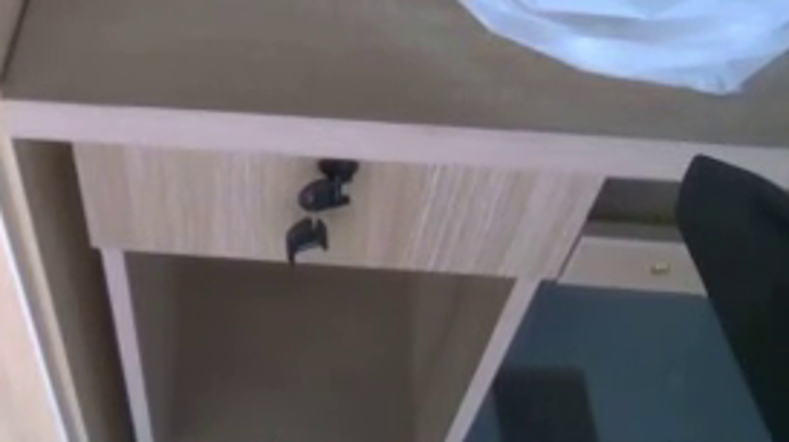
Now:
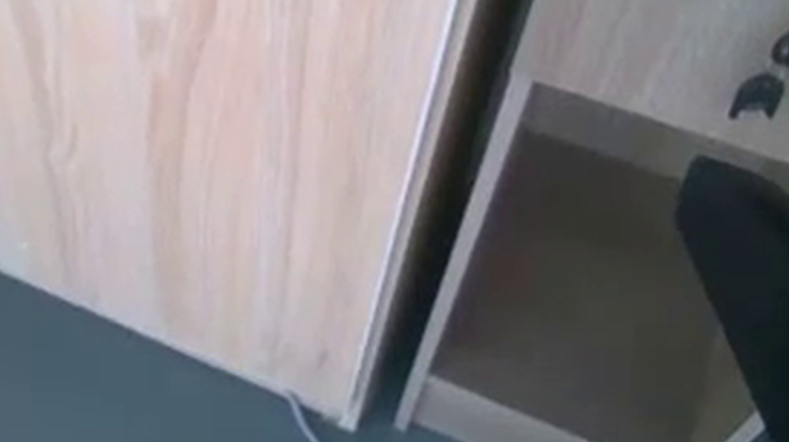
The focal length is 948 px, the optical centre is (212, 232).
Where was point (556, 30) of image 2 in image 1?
[112, 211]
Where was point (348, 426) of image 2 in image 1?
out of view
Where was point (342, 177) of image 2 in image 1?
out of view
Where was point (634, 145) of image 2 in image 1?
hidden
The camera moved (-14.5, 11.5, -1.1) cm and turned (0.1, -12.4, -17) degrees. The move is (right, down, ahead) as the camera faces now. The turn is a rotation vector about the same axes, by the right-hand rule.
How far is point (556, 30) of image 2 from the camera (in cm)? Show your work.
Match in image 1: (112, 211)
Lens distortion: small
With the camera's turn undone = (112, 211) rotated by (-0.1, 12.4, 17) degrees = (325, 215)
Parallax in x = 325 - 556 = -231 px
Pixels from centre = 325 - 212 = 113 px
Depth = (focal length * move right - pixels from centre * move ahead) / parallax = (948 * (-14.5) - 113 * (-1.1)) / (-231) = (-13746 - (-124.3)) / (-231) = -13621.7 / (-231) = 59.0 cm
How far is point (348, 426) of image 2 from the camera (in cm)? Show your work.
Match in image 1: out of view, so can't triangulate
Estimated depth ~ 109.1 cm
